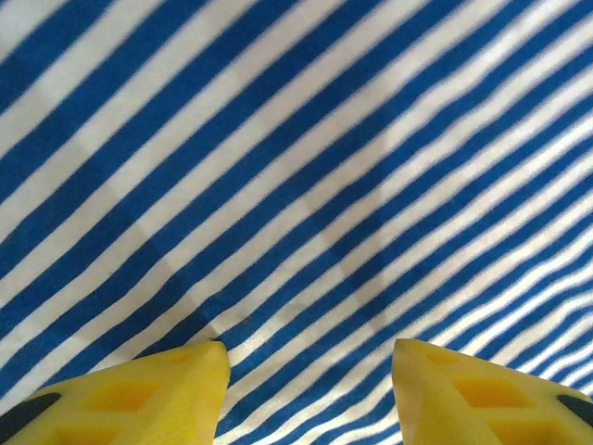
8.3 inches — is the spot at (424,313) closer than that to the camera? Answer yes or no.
Yes
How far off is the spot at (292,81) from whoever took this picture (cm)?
Maybe 7.0 centimeters.
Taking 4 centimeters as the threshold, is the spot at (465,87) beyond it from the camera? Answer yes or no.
Yes
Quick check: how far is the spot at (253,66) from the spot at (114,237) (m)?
It comes to 0.046 meters.
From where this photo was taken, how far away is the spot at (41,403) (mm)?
Approximately 61 millimeters.
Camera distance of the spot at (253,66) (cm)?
Roughly 6.8 centimeters.
